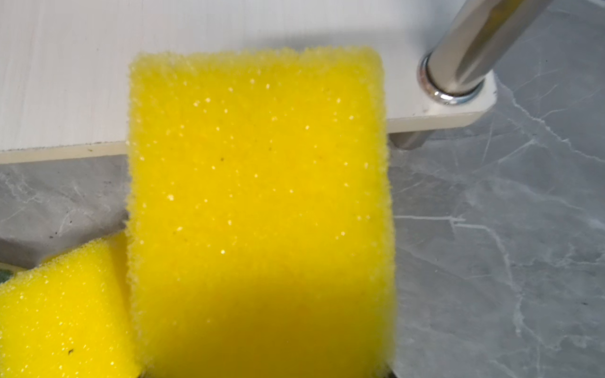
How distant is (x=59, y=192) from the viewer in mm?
211

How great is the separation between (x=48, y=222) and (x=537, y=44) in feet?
1.204

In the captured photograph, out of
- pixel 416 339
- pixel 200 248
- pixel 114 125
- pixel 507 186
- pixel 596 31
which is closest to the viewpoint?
pixel 200 248

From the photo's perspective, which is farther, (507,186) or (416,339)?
(507,186)

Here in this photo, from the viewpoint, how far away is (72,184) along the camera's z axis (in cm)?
21.3

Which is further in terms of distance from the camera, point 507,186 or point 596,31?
point 596,31

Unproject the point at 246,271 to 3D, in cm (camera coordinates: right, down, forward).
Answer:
(-1.4, 1.8, 7.4)

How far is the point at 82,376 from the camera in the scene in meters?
0.148

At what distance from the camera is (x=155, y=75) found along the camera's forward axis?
0.076m

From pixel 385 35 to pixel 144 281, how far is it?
0.157 meters

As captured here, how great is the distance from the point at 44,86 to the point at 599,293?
336 mm

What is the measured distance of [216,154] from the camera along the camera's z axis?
75 mm

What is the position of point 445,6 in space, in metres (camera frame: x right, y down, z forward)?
(0.073, -0.090, 0.173)

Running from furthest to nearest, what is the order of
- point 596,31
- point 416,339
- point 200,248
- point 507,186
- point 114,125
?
point 596,31 > point 507,186 > point 416,339 > point 114,125 > point 200,248

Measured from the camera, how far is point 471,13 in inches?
4.98

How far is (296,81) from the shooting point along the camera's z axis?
0.255 ft

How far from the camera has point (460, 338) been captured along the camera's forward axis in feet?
0.655

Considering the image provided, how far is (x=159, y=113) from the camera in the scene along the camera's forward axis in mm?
75

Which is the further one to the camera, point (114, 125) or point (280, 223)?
point (114, 125)

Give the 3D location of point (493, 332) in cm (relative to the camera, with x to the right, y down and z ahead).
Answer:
(11.1, 7.9, 20.1)

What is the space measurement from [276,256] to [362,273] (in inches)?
0.81

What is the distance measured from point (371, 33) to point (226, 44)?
0.076m

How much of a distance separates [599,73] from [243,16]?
24.7cm
